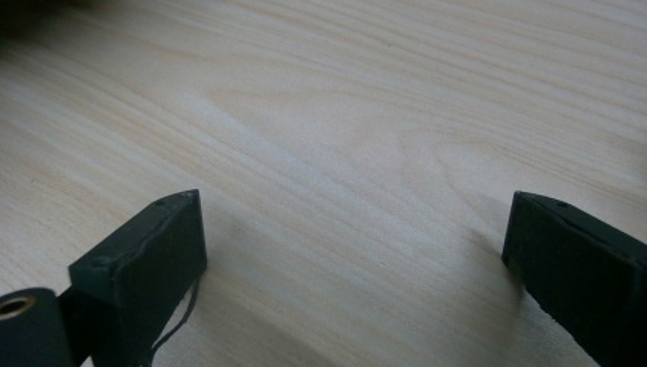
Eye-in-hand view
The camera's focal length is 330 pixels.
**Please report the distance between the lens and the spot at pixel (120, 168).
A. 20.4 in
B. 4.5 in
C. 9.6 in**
B

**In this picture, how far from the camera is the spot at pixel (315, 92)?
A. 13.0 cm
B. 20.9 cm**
A

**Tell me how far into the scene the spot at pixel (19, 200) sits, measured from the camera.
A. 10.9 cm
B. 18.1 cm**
A

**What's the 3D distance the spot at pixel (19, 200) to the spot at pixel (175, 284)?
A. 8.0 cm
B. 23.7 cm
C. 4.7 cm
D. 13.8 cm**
A

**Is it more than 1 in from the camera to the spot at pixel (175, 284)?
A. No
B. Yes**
B

